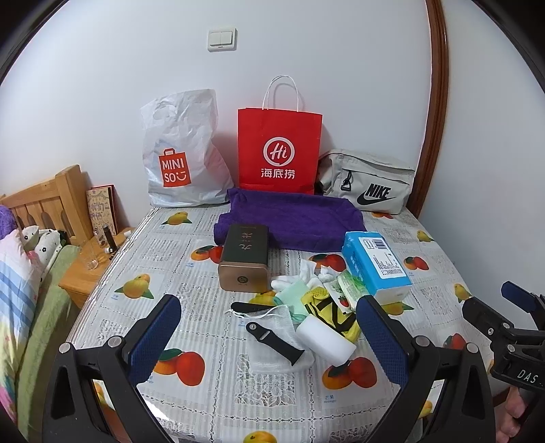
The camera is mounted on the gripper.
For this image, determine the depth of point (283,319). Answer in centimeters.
~31.1 centimeters.
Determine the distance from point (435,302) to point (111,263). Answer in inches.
~28.2 inches.
